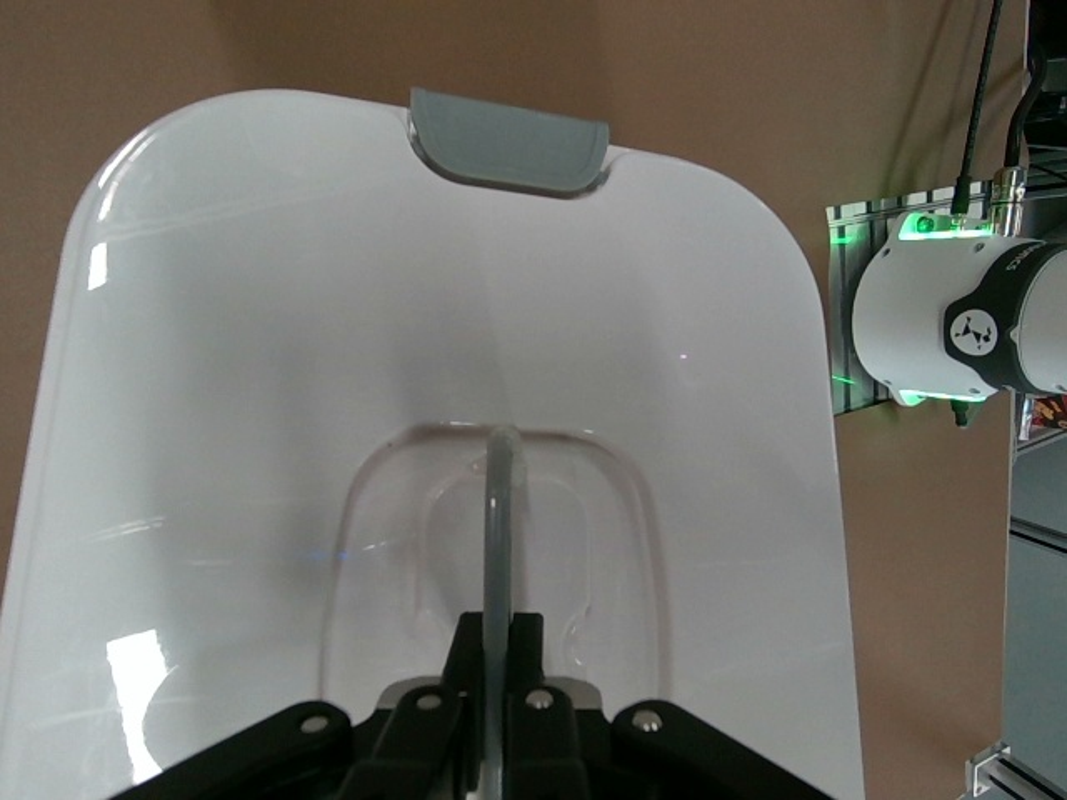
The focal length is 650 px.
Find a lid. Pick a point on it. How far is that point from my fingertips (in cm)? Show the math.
Where the fingertips would meet: at (498, 651), depth: about 16.4 cm
Lid: at (250, 334), depth: about 18.9 cm
Ahead = object depth - fingertip depth = 18.9 - 16.4 = 2.5 cm
Right of the fingertips: about -7.4 cm
Down from the fingertips: about -8.4 cm
Total distance = sqrt(ahead^2 + right^2 + down^2) = sqrt(2.5^2 + (-7.4)^2 + (-8.4)^2) = 11.5 cm
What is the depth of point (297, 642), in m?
0.18
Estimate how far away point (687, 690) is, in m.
0.21
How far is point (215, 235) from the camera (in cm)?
18.3
